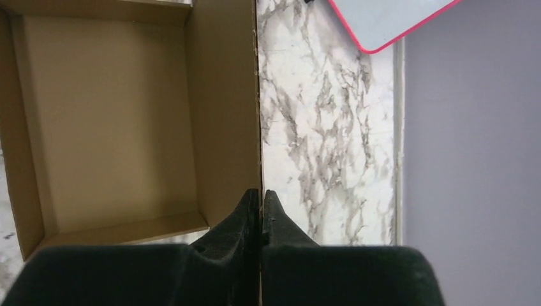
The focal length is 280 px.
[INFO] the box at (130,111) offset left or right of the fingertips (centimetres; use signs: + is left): +16.9
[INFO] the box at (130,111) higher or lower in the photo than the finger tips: higher
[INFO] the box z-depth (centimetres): 33.8
